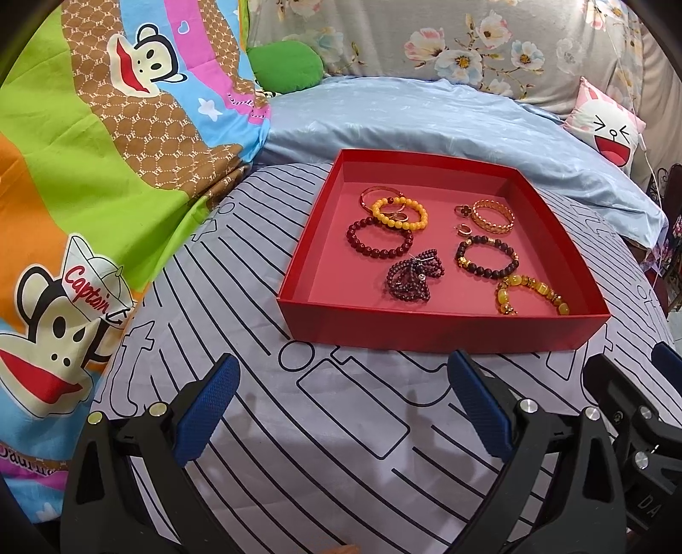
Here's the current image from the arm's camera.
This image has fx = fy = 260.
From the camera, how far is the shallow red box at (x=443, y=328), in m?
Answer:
0.14 metres
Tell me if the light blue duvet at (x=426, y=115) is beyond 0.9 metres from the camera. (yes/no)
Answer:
no
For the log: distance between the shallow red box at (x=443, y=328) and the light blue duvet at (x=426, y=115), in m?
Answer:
0.53 metres
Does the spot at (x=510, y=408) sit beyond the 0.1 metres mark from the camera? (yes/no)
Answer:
no
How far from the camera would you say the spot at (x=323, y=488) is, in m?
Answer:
0.11 metres
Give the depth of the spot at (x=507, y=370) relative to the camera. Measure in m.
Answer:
0.15 metres
